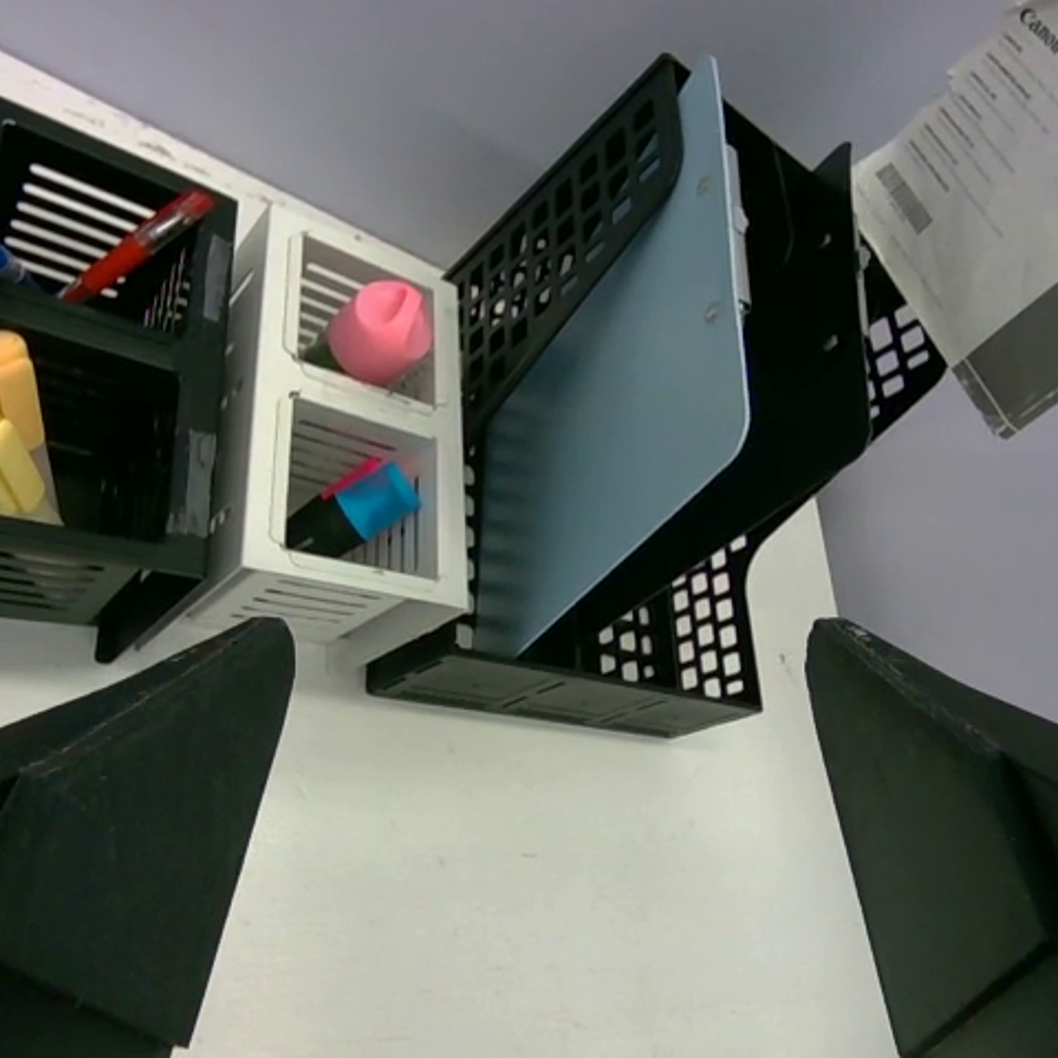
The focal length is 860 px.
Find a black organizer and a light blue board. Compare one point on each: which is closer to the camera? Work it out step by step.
Black organizer: at (126, 362), depth ≈ 33.1 cm
Light blue board: at (627, 417), depth ≈ 37.2 cm
Depths: 33.1 < 37.2
Closer to the camera: black organizer
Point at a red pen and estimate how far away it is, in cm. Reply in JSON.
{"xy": [190, 208], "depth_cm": 36.7}
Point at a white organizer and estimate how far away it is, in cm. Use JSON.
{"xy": [303, 424], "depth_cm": 39.3}
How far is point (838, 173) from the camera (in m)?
0.434
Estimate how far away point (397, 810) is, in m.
0.476
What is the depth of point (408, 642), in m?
0.431
